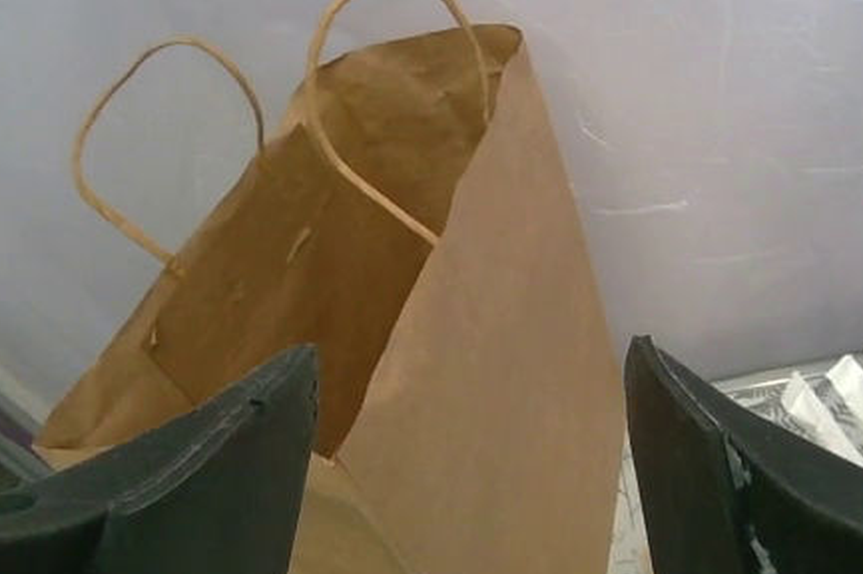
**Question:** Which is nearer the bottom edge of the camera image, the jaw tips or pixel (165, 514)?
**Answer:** pixel (165, 514)

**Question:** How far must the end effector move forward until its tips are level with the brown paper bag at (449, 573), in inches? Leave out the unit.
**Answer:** 0.5

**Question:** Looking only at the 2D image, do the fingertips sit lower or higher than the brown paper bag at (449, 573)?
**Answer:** higher

